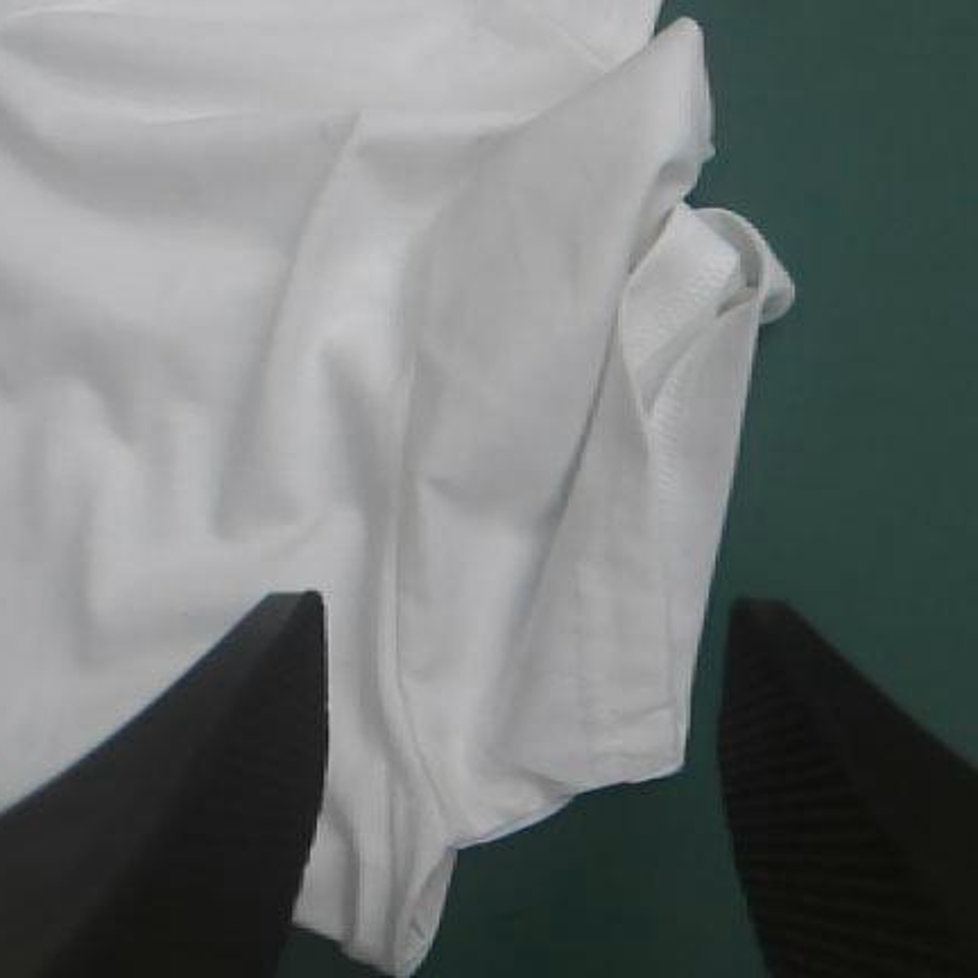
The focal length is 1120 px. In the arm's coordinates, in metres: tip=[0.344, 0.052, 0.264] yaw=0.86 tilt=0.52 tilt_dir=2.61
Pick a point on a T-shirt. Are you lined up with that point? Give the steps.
T-shirt: pixel (250, 247)
Where the gripper would land: (582, 600)
Offset right in the picture: about -0.097 m
Offset up in the picture: about 0.099 m
Picture right, in the arm's axes = (cos(yaw), sin(yaw)) = (cos(0.86), sin(0.86)) = (0.652, 0.758)
Picture up, in the arm's axes = (-sin(yaw), cos(yaw)) = (-0.758, 0.652)
Move = offset right * picture right + offset up * picture up = -0.097 * (0.652, 0.758) + 0.099 * (-0.758, 0.652) = (-0.138, -0.009) m
Target = tip + move = (0.344, 0.052) + (-0.138, -0.009) = (0.206, 0.043) m
Length of the move = sqrt((-0.138)^2 + (-0.009)^2) = 0.138 m
Lined up (within 0.02 m)? 0.138 >= 0.02, so no
